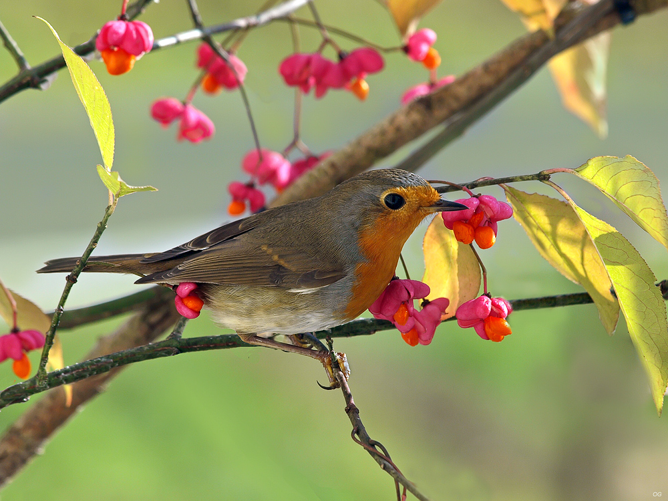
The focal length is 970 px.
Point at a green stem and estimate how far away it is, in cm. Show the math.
Pixel: (66, 293)
Edge pixels: (34, 381), (114, 198)
Size in the image = sqrt((114 - 34)**2 + (381 - 198)**2) = 200 px
Real size ~ 5.6 cm
Depth = focal length * real size / size in the image = 970 * 5.6 / 200 = 27.2 cm
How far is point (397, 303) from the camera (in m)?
0.30
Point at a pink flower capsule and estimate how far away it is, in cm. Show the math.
Pixel: (477, 220)
Edge pixels: (449, 229), (512, 208)
Size in the image = sqrt((512 - 449)**2 + (229 - 208)**2) = 66 px
Real size ~ 1.9 cm
Depth = focal length * real size / size in the image = 970 * 1.9 / 66 = 27.9 cm
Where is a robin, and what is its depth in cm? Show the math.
Pixel: (294, 259)
Edge pixels: (41, 272), (465, 209)
Size in the image = sqrt((465 - 41)**2 + (272 - 209)**2) = 429 px
Real size ~ 15.1 cm
Depth = focal length * real size / size in the image = 970 * 15.1 / 429 = 34.1 cm
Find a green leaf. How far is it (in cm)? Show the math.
Pixel: (91, 99)
Edge pixels: (40, 17), (111, 167)
Size in the image = sqrt((111 - 40)**2 + (167 - 17)**2) = 166 px
Real size ~ 4.3 cm
Depth = focal length * real size / size in the image = 970 * 4.3 / 166 = 25.1 cm
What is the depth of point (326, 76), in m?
0.39
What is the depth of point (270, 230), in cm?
35.7
